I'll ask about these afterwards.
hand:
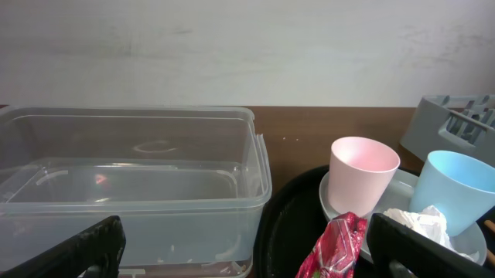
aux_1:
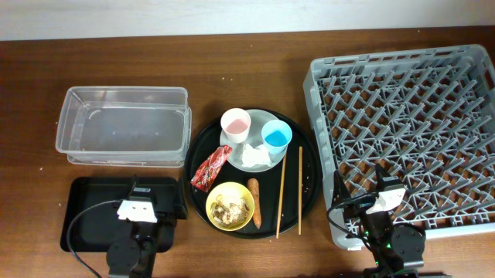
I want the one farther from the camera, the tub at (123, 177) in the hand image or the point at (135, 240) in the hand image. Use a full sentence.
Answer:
Comparing how far the tub at (123, 177) in the hand image and the point at (135, 240) in the hand image are from the camera, the farther is the tub at (123, 177) in the hand image.
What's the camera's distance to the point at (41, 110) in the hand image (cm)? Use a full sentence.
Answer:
The distance from the camera to the point at (41, 110) in the hand image is 33.1 centimeters.
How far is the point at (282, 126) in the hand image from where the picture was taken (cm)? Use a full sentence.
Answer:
The estimated depth of the point at (282, 126) in the hand image from the camera is 54.7 centimeters.
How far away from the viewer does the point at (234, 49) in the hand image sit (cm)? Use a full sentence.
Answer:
From where the picture was taken, the point at (234, 49) in the hand image is about 56.2 centimeters away.
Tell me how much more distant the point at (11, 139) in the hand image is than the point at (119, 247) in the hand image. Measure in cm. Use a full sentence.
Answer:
How much farther the point at (11, 139) in the hand image is than the point at (119, 247) in the hand image from the camera: 22.9 centimeters.
